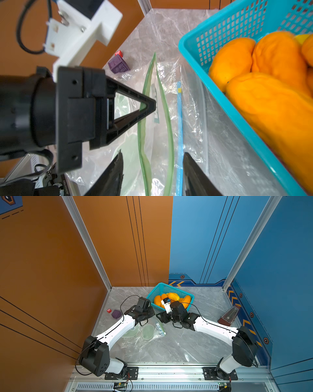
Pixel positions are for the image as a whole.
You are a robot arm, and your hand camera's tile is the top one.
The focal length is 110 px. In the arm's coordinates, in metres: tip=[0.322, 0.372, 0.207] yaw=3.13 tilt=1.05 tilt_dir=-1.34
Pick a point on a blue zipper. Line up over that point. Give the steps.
Blue zipper: at (179, 118)
Spot straight below the gripper: (185, 163)
Offset right in the image ≈ -0.002 m
Offset up in the image ≈ 0.092 m
Image right, in the arm's axes = (cos(yaw), sin(yaw)) = (cos(3.13), sin(3.13)) = (-1.000, 0.012)
Image up, in the arm's axes = (-sin(yaw), cos(yaw)) = (-0.012, -1.000)
Move = offset right · image right + offset up · image up = -0.002 · (-1.000, 0.012) + 0.092 · (-0.012, -1.000) = (0.001, -0.092) m
Target = tip + move = (0.322, 0.372) + (0.001, -0.092) = (0.323, 0.280) m
Length of the move = √(0.001² + (-0.092)²) = 0.092 m
Lined up already (within 0.02 m)? 0.092 ≥ 0.02, so no
